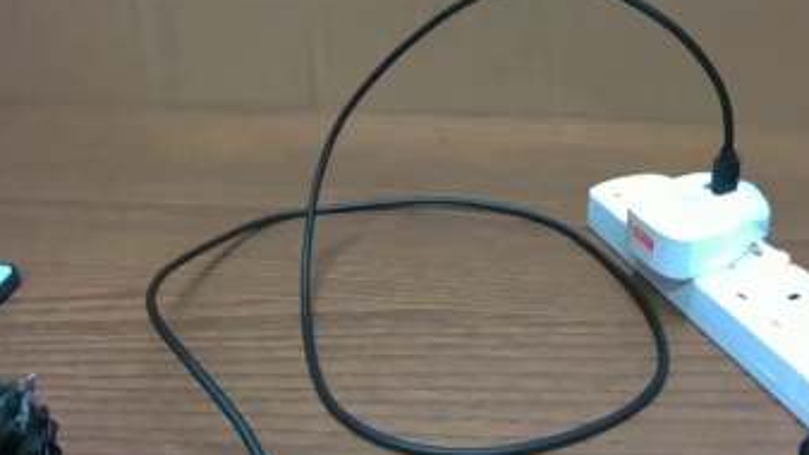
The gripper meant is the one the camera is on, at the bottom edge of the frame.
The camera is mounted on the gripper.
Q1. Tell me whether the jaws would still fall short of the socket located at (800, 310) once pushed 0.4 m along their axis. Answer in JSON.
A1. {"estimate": false}

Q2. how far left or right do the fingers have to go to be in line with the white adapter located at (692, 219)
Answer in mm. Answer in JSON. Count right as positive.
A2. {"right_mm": 121}

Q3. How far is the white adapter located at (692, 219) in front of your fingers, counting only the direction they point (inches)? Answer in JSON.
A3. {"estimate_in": 10.5}

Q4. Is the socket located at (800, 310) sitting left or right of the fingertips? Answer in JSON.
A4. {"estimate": "right"}

